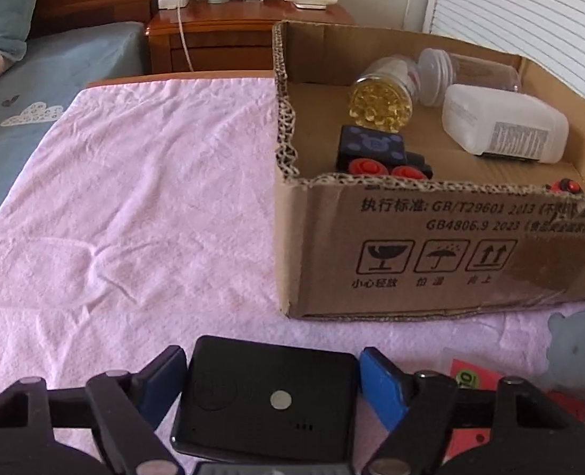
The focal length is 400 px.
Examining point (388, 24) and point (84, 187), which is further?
point (388, 24)

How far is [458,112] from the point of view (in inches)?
10.27

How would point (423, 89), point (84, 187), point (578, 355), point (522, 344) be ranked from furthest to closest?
point (423, 89) > point (84, 187) > point (522, 344) > point (578, 355)

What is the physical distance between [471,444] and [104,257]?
19.4 centimetres

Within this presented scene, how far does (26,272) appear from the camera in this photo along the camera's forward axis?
0.596 ft

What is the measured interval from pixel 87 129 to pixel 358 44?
242 mm

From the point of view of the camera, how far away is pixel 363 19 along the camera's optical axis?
1.142 metres

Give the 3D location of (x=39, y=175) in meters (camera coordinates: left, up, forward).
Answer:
(0.180, 0.047, 0.240)

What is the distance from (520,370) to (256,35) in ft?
2.672

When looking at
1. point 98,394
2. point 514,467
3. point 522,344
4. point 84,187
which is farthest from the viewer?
point 84,187

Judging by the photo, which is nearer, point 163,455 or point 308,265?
point 163,455

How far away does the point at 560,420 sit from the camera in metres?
0.067

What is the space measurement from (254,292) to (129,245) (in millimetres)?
74

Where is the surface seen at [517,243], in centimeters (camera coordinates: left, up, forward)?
(-9.3, -0.1, 14.5)

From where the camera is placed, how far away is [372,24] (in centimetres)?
115.5

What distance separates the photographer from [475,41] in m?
0.876

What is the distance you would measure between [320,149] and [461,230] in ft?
0.448

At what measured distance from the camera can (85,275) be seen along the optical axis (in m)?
0.184

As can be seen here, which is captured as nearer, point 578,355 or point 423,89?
point 578,355

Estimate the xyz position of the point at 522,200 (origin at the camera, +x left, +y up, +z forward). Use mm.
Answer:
(-85, 15, 129)

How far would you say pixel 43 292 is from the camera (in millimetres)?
174

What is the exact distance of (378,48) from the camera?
0.318 m

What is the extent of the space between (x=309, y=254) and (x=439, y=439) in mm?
85
